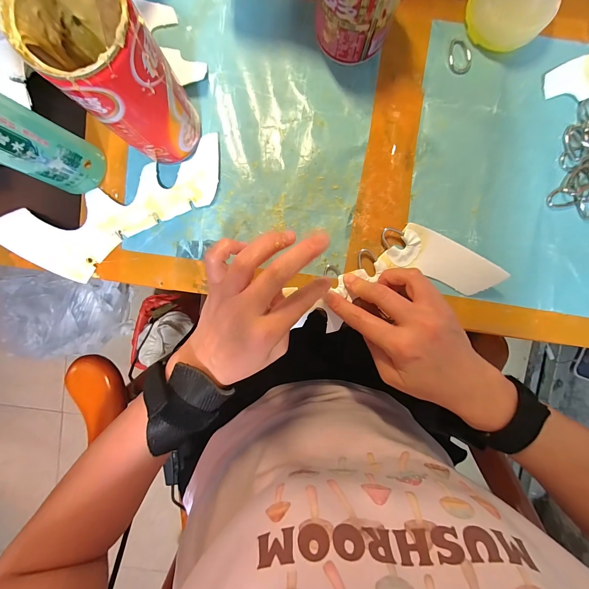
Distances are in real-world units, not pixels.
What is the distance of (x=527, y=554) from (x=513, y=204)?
0.273 meters

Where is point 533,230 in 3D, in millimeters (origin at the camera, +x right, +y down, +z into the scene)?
(232, -62, 269)

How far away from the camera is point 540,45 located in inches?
9.93

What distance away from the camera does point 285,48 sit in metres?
0.251

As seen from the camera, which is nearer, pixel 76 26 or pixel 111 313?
pixel 76 26

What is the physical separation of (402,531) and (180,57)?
0.411 m

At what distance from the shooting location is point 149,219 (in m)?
0.263

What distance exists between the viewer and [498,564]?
16.1 centimetres

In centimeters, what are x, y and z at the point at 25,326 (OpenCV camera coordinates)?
(-81.5, 9.5, 83.9)

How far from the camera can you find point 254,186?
265mm

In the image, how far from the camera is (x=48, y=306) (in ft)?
2.813

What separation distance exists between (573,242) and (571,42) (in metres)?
0.181

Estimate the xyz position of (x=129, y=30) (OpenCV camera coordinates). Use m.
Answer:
(-0.086, -0.138, 0.144)

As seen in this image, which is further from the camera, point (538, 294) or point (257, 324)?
point (538, 294)

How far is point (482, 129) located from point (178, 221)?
299mm

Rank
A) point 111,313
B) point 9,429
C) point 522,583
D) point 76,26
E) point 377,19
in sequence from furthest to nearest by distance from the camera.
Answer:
point 9,429 → point 111,313 → point 377,19 → point 76,26 → point 522,583

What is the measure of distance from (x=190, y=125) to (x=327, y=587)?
0.333 metres

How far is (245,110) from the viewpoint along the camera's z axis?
0.257m

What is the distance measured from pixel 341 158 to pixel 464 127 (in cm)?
11.7

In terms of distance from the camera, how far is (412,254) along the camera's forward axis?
26.9 cm

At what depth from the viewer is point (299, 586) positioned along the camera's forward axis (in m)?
0.153

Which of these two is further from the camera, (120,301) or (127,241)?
(120,301)

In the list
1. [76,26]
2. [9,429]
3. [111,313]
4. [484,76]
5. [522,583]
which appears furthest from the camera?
[9,429]
